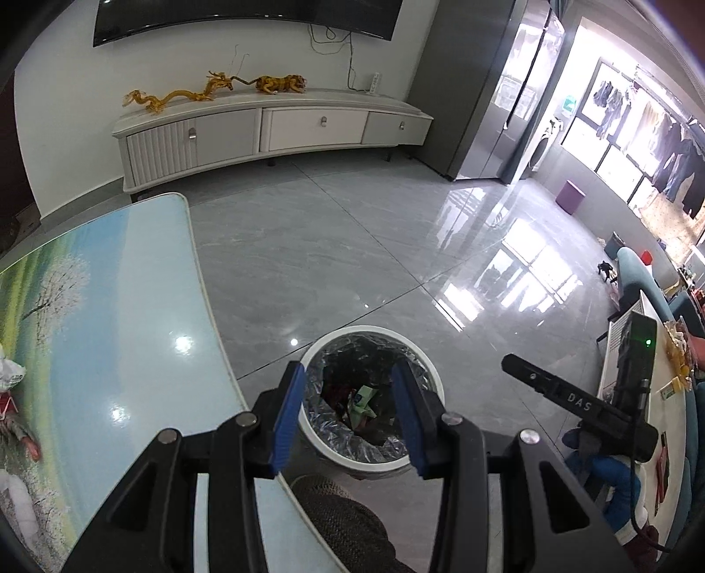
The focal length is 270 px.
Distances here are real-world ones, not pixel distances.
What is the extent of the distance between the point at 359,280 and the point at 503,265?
0.812m

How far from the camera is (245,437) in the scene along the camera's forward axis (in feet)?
0.227

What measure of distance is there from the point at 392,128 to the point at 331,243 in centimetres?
96.7

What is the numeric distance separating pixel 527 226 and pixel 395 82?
4.619 feet

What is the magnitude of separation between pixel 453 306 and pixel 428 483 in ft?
2.001

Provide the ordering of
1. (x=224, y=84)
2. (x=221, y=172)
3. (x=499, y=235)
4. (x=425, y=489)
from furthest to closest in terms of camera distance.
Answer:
(x=499, y=235), (x=221, y=172), (x=224, y=84), (x=425, y=489)

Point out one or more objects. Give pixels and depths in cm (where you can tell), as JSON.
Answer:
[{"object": "white TV cabinet", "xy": [273, 126], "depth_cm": 100.3}, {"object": "green wrapper", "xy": [364, 399], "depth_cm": 51.0}, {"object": "grey tiled floor", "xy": [309, 247], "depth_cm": 95.0}, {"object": "white trash bin", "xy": [430, 375], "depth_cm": 43.7}, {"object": "counter", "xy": [102, 326]}, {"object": "dark plastic bag", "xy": [322, 397]}]

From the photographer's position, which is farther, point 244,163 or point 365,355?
point 244,163

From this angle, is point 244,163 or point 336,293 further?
point 244,163

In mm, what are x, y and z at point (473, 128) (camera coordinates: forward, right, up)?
(1335, 783, 1063)

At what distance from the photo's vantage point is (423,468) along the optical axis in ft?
0.206

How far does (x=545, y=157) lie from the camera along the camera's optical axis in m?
2.579

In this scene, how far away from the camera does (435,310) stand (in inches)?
35.27

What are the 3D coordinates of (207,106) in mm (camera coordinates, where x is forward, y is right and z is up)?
(757, -556, 752)

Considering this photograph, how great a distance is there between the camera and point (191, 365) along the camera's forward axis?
176 mm

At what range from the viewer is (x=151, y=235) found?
24.0 cm

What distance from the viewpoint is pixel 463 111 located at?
131.2 cm

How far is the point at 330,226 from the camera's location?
1053mm
